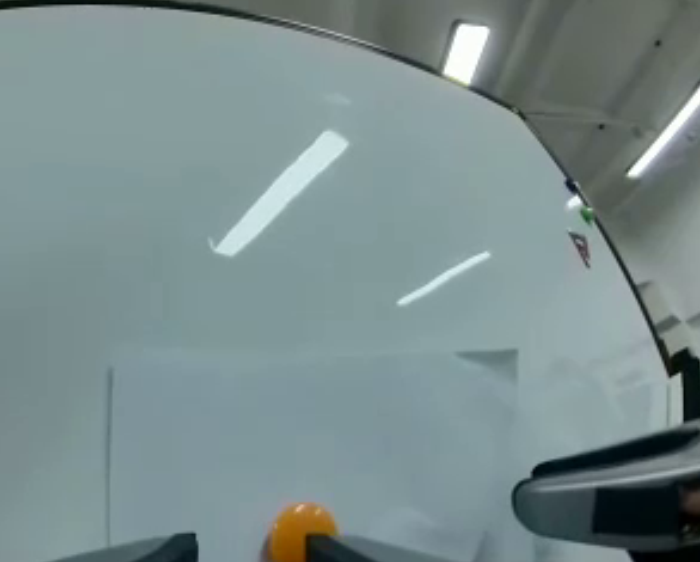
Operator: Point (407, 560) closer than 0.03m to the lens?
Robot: no
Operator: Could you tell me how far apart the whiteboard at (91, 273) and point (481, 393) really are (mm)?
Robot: 233mm
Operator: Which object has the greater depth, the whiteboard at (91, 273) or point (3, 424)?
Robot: the whiteboard at (91, 273)
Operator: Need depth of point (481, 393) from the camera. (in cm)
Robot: 22cm
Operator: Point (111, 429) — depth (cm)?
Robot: 11cm
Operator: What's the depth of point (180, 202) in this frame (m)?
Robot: 0.19m
